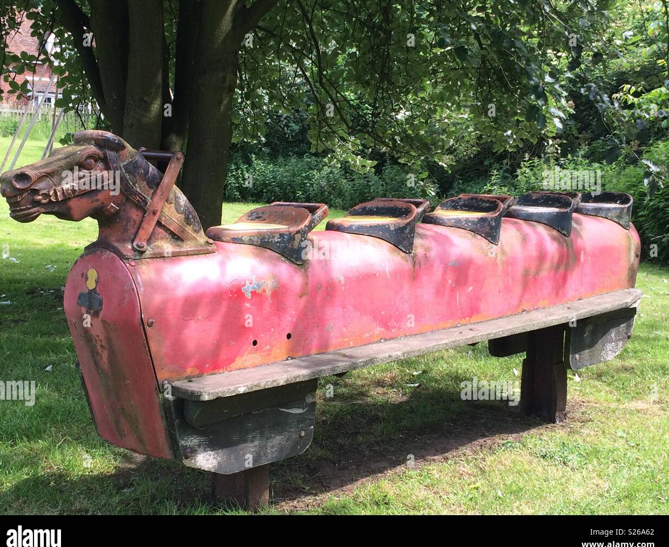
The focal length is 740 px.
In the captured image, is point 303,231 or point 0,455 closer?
point 303,231

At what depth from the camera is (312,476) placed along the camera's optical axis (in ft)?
13.5

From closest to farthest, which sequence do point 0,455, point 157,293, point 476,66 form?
1. point 157,293
2. point 0,455
3. point 476,66

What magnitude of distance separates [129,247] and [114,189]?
248 mm

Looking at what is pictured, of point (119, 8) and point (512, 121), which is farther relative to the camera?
point (512, 121)

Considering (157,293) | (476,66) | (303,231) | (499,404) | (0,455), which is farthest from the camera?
(476,66)

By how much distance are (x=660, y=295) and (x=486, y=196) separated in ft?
19.8

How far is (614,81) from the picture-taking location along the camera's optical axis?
15265 mm

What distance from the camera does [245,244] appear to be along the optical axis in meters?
3.40

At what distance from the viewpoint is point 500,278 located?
438cm

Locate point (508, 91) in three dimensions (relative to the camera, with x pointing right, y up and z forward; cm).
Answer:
(140, 146, 594)

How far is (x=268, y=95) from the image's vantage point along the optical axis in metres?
8.97

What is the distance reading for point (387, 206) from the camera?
416 cm

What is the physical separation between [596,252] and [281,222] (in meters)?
2.45

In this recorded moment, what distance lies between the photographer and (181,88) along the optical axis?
633 cm

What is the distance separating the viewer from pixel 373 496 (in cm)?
384

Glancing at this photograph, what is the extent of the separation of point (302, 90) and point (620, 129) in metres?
4.85

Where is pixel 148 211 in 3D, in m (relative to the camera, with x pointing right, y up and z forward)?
(-0.77, 0.25, 3.04)

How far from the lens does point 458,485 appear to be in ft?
13.2

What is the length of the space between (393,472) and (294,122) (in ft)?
61.4

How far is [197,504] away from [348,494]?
805 millimetres
